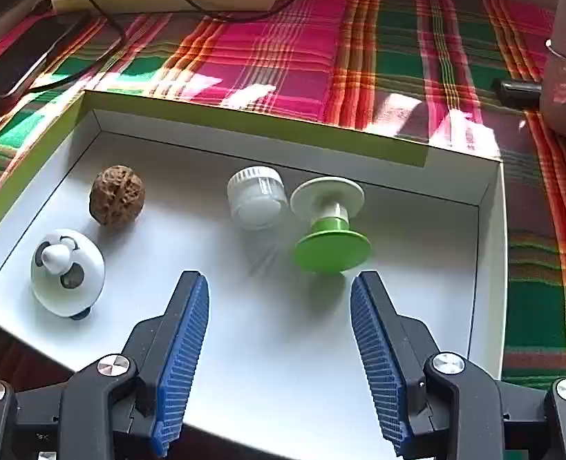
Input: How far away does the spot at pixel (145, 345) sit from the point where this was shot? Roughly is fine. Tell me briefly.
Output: The spot at pixel (145, 345) lies at roughly 9 cm from the camera.
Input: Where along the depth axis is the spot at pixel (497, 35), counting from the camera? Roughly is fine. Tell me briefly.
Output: Measured from the camera, the spot at pixel (497, 35) is 32 cm away.
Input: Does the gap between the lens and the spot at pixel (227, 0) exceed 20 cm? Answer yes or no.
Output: yes
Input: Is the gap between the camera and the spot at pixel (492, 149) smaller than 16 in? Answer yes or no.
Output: yes
